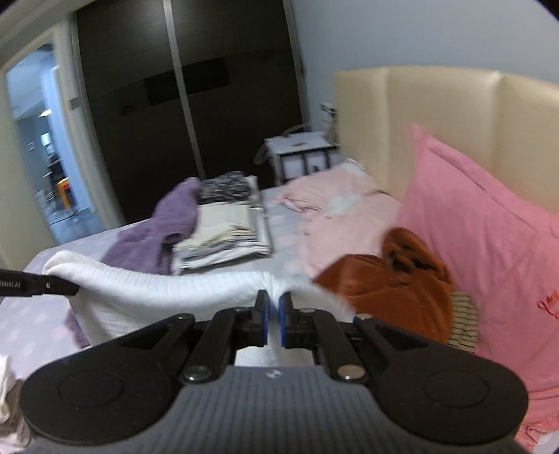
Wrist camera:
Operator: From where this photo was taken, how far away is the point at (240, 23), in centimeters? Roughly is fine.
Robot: 142 centimeters.
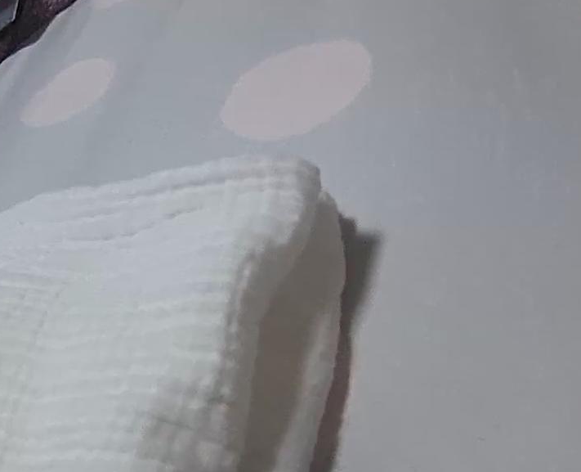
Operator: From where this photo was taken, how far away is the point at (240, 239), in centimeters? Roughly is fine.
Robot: 16 centimeters.
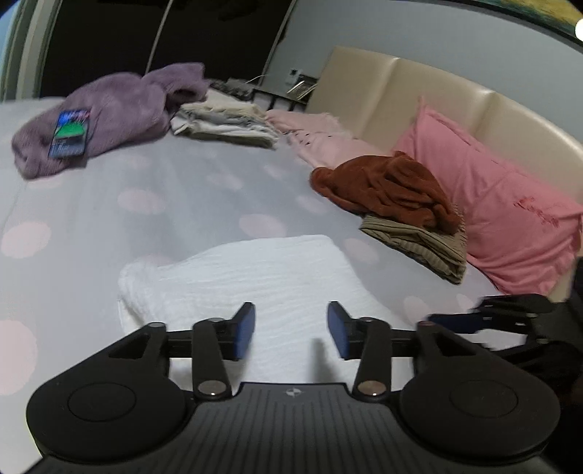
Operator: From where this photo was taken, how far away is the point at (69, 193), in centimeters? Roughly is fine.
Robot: 28 centimeters.
